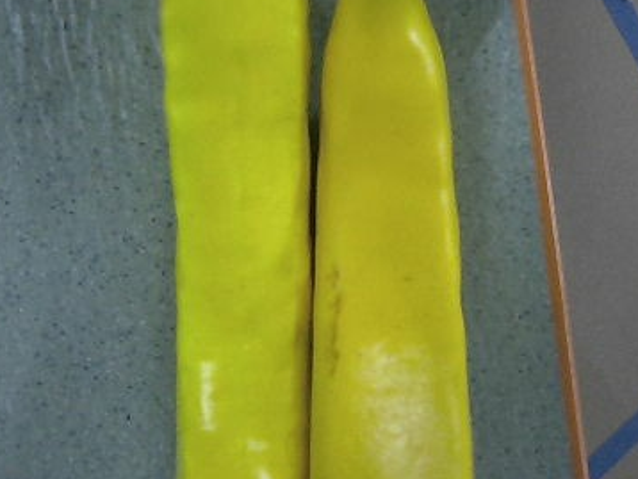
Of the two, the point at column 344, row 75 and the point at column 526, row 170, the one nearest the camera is the point at column 344, row 75.
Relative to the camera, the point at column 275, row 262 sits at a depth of 192 mm.
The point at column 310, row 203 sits 200 mm from the camera.
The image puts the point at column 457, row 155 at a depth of 221 mm.
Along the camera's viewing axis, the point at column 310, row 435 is 198 mm out.
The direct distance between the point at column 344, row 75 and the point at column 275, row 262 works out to 46 mm.
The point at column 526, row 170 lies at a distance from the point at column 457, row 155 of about 19 mm.
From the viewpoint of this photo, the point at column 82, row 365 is 203 mm away.
